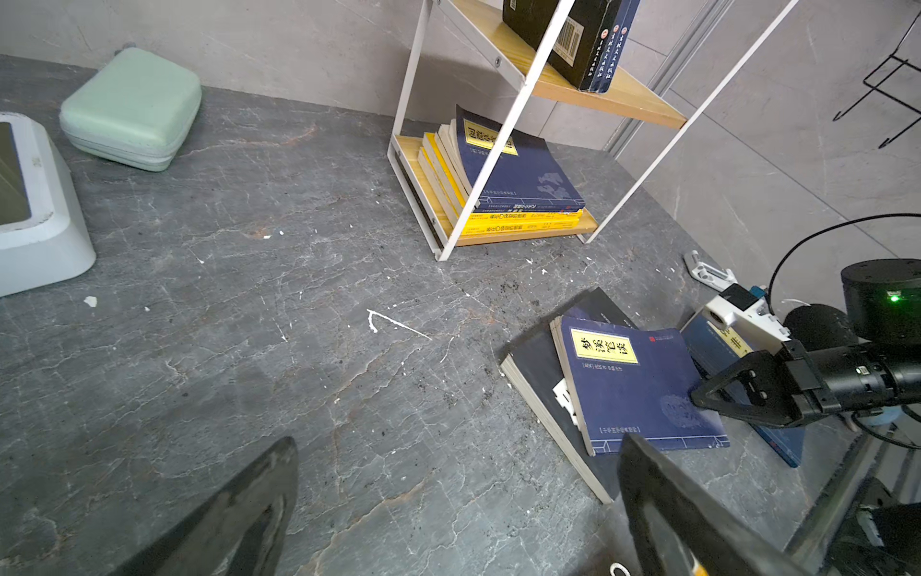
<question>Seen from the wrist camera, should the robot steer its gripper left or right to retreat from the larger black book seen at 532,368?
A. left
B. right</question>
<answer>A. left</answer>
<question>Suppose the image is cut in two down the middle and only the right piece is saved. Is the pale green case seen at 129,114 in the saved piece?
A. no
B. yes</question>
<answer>A. no</answer>
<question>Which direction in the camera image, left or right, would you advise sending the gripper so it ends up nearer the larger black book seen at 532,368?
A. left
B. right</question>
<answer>B. right</answer>
